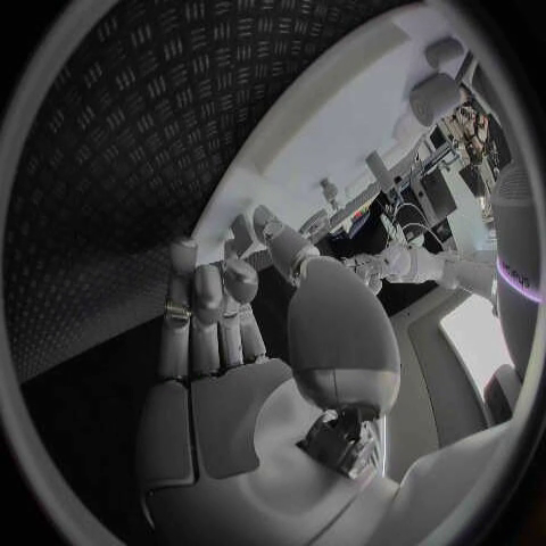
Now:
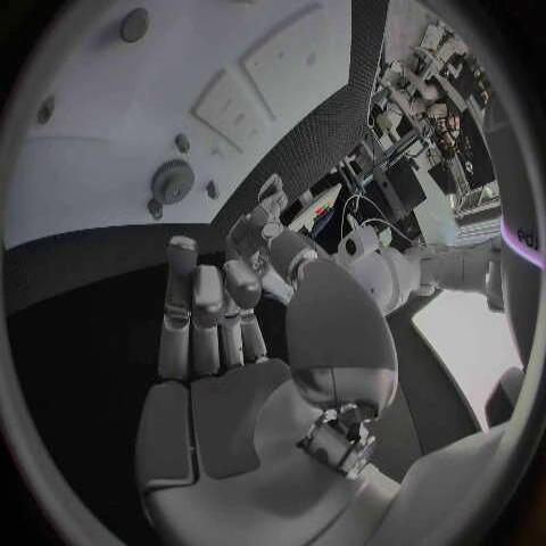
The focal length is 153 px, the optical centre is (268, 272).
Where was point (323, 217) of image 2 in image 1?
[360, 219]
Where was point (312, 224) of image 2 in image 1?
[350, 225]
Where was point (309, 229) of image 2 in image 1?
[347, 230]
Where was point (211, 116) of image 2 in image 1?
[350, 190]
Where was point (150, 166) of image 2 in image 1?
[310, 215]
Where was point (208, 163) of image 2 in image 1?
[330, 208]
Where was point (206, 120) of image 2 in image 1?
[348, 192]
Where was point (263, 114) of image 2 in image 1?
[367, 182]
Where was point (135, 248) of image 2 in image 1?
[260, 261]
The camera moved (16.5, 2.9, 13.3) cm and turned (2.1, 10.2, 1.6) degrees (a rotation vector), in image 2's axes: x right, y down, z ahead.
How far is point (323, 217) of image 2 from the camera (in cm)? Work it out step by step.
Same point in image 1: (360, 219)
Lens distortion: too large to triangulate
Estimated depth: about 183.4 cm
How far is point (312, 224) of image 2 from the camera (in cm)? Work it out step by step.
Same point in image 1: (350, 225)
Lens distortion: too large to triangulate
Estimated depth: about 180.6 cm
